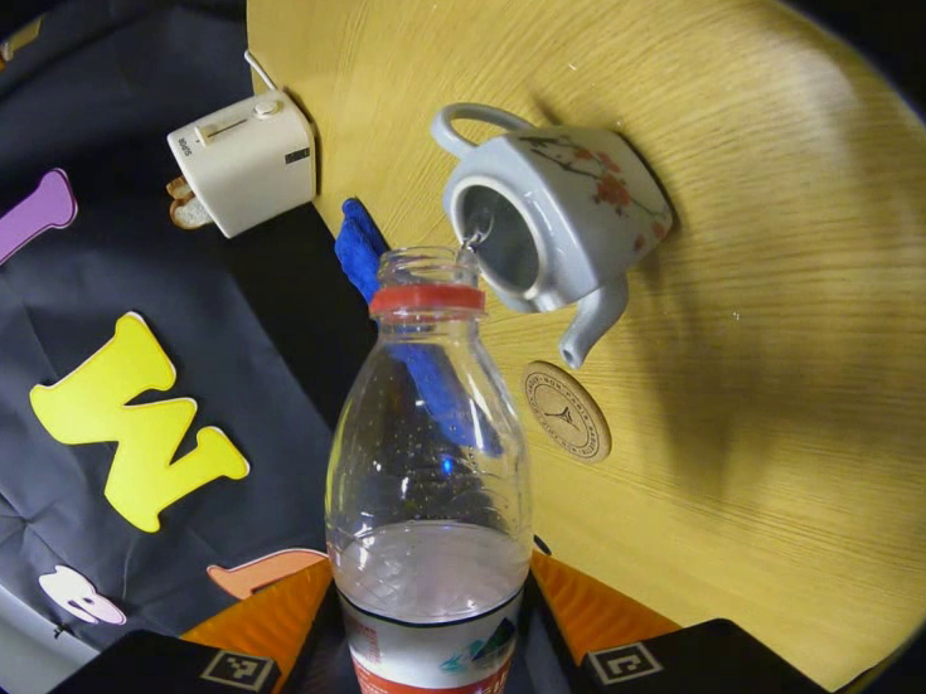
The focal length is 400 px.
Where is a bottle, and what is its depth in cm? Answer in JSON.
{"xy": [428, 527], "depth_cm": 8.9}
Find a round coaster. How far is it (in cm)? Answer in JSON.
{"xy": [563, 407], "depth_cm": 32.9}
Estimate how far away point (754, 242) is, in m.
0.110
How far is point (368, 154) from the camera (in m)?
0.319
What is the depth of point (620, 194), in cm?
11.8
